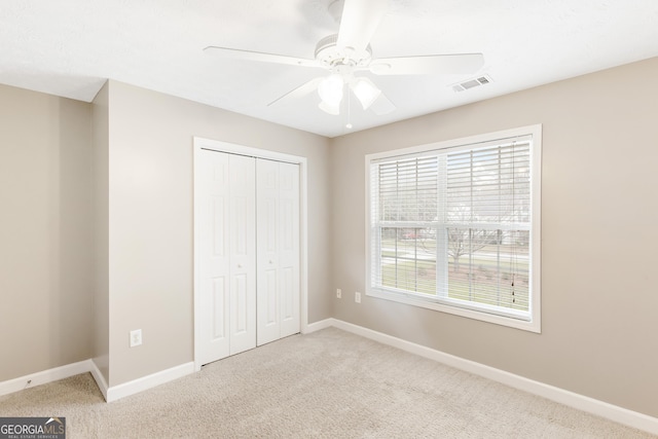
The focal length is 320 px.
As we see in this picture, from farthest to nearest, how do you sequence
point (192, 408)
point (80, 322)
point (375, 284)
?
1. point (375, 284)
2. point (80, 322)
3. point (192, 408)

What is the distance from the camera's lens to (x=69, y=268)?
2764 millimetres

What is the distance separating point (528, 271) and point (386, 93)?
72.2 inches

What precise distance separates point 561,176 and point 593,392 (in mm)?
1533

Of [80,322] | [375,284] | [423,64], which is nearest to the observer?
[423,64]

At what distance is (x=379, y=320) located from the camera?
3.55m

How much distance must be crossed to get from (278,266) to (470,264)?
196 centimetres

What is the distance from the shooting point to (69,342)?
109 inches

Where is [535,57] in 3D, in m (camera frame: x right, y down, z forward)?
(1.30, -1.02, 2.04)

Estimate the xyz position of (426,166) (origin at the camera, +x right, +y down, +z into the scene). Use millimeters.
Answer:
(969, -533, 3221)

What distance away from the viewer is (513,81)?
240cm

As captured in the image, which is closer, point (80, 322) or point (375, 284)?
point (80, 322)

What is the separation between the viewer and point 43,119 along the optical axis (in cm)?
262

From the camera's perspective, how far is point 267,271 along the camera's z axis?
11.4 ft

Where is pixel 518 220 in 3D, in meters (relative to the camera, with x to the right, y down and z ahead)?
(1.55, 0.01, 2.64)

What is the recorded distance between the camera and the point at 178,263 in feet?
9.03

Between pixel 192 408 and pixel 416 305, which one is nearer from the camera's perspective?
pixel 192 408

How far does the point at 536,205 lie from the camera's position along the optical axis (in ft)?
8.17

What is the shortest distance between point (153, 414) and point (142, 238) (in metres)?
1.27

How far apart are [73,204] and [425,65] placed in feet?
9.80

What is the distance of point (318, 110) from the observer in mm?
3047

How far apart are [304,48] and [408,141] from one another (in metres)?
1.70

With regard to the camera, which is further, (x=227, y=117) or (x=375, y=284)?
(x=375, y=284)
